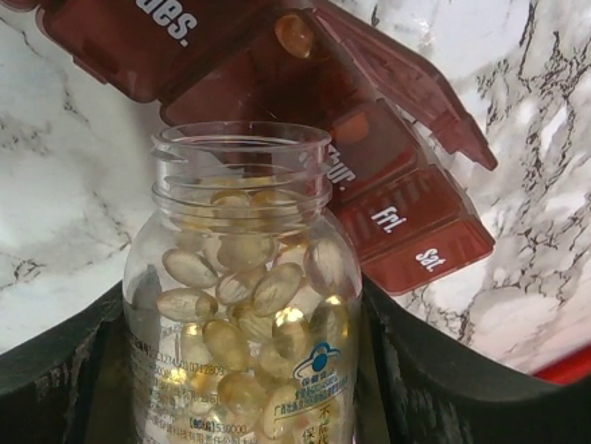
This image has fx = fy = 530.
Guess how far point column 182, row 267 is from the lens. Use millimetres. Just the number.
96
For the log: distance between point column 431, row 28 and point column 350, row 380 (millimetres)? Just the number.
87
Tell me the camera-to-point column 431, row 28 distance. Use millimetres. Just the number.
132
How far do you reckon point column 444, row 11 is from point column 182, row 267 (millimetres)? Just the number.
89
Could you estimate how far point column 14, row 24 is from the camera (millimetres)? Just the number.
112
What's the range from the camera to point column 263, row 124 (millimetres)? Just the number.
107
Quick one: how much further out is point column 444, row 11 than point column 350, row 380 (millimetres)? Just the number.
22
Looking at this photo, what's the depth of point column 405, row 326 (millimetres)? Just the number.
97
